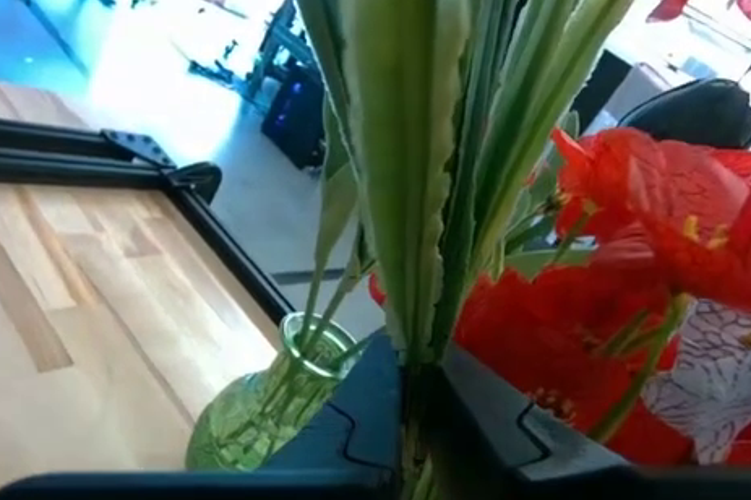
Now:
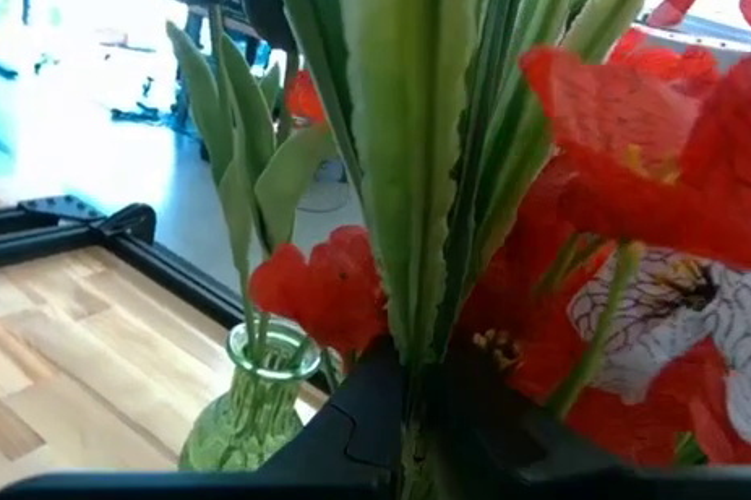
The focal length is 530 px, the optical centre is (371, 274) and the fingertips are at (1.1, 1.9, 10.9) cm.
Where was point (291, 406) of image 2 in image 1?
[320, 403]
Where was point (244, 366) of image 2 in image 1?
[292, 352]
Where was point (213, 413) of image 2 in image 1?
[243, 387]
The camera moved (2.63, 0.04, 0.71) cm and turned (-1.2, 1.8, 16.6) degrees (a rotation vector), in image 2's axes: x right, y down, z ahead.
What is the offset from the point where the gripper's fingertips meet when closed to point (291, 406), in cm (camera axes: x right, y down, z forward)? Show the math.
Match in image 1: (320, 403)
Lens distortion: small
Corrected for the turn = (320, 403) rotated by (1.2, -1.8, -16.6) degrees = (341, 403)
Disparity in x = 341 − 291 = 50 px
Pixels from centre = 341 − 371 = -30 px
Depth = (focal length × move right − pixels from centre × move ahead) / disparity = (530 × 2.63 − (-30) × 0.71) / 50 = (1393.9 − (-21.3)) / 50 = 1415.2 / 50 = 28.3 cm
Right of the camera = (x − centre x) × depth / focal length = (291 − 371) × 28.3 / 530 = -4.3 cm
Down from the camera = (y − centre y) × depth / focal length = (406 − 274) × 28.3 / 530 = 7.0 cm
From the fingertips = (right, down, depth) − fingertips = (-4.3, 7.0, 28.3) − (1.1, 1.9, 10.9) = (-5.4, 5.1, 17.4) cm
Between the fingers? no
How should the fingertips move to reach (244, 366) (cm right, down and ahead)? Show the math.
Match in image 1: (292, 352)
Lens distortion: small
Corrected for the turn = (292, 352) rotated by (1.2, -1.8, -16.6) degrees = (299, 363)
Disparity in x = 299 − 244 = 55 px
Pixels from centre = 299 − 371 = -72 px
Depth = (focal length × move right − pixels from centre × move ahead) / disparity = (530 × 2.63 − (-72) × 0.71) / 55 = (1393.9 − (-51.12)) / 55 = 1445.02 / 55 = 26.3 cm
Right of the camera = (x − centre x) × depth / focal length = (244 − 371) × 26.3 / 530 = -6.3 cm
Down from the camera = (y − centre y) × depth / focal length = (366 − 274) × 26.3 / 530 = 4.6 cm
From the fingertips = (right, down, depth) − fingertips = (-6.3, 4.6, 26.3) − (1.1, 1.9, 10.9) = (-7.4, 2.7, 15.4) cm
Between the fingers? no
